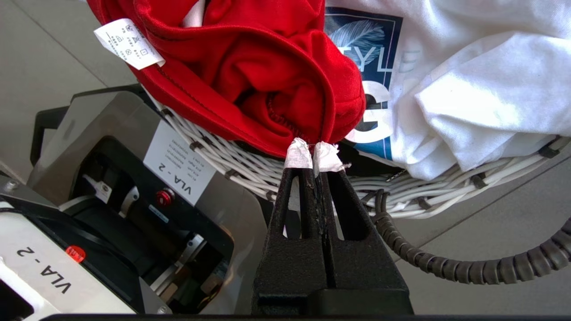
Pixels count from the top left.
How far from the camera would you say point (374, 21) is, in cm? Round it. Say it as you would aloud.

nineteen centimetres

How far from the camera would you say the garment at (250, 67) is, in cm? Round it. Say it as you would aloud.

sixteen centimetres

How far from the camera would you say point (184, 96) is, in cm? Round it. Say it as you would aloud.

seventeen centimetres

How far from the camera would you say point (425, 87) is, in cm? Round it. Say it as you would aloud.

eighteen centimetres

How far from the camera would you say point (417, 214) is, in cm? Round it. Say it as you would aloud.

twenty-one centimetres

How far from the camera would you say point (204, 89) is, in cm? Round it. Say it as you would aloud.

seventeen centimetres

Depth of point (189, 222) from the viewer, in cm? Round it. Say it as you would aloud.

forty-seven centimetres

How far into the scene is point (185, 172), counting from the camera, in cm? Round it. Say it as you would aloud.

forty-two centimetres

